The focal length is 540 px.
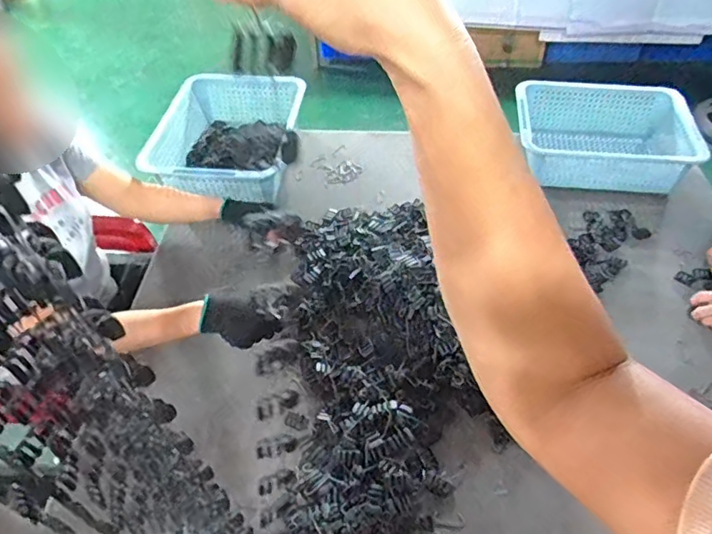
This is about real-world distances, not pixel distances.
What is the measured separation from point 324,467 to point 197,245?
50.6 cm

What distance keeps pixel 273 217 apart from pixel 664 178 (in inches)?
34.68

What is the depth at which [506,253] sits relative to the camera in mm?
260

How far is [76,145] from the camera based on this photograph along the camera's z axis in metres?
1.024

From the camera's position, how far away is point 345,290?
0.999 metres

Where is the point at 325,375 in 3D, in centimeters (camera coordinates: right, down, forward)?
(-5.1, 18.1, 90.0)

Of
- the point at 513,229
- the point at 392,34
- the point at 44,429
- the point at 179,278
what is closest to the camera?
the point at 392,34

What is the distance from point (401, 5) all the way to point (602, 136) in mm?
1321

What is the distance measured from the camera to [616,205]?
1.229 metres

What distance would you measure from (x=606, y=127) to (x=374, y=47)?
1.315 meters

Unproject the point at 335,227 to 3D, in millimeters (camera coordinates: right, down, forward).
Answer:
(-43, -83, 1130)

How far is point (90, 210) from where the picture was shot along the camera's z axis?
3.618ft

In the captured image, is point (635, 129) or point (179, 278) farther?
point (635, 129)

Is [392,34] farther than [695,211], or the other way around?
[695,211]

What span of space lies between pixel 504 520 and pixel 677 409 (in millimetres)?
577

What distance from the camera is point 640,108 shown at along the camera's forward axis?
1.315m

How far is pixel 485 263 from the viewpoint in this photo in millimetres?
266

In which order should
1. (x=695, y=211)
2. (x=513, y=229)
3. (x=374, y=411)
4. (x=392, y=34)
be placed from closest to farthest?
(x=392, y=34)
(x=513, y=229)
(x=374, y=411)
(x=695, y=211)

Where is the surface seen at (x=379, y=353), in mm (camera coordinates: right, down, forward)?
(40, 146, 906)

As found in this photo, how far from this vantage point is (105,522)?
0.602 meters

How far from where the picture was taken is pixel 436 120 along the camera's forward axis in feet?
0.783

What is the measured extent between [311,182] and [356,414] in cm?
61.2

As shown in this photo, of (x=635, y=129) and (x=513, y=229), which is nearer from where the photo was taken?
(x=513, y=229)
